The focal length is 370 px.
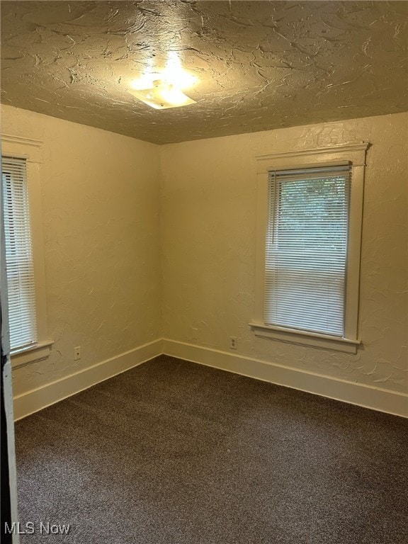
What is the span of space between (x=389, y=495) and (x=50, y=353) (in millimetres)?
2651

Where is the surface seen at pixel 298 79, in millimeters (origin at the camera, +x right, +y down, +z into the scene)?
(560, -1138, 2162)

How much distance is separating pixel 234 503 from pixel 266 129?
9.64 feet

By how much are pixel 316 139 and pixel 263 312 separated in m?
1.64

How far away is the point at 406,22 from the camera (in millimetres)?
1526

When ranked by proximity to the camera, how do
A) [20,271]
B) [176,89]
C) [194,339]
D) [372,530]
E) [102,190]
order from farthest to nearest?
[194,339]
[102,190]
[20,271]
[176,89]
[372,530]

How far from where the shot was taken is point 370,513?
197 centimetres

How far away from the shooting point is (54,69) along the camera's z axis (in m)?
2.04

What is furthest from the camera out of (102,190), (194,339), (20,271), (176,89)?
(194,339)

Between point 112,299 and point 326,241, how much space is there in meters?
2.09

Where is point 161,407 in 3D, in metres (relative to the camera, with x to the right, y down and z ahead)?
(-0.36, 1.15, 3.08)

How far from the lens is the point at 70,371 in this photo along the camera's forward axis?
3.29m

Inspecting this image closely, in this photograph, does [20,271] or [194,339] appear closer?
[20,271]

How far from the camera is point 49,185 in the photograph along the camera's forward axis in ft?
9.82

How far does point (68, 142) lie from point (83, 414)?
227cm

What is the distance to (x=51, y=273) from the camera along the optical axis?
10.1 feet

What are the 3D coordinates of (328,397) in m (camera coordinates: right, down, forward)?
(1.11, 1.13, 3.27)

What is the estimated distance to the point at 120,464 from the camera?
7.72ft

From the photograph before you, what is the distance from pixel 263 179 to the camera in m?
3.42

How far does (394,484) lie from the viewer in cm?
220

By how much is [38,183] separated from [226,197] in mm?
1718

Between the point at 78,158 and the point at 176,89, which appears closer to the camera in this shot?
the point at 176,89

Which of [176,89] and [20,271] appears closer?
[176,89]
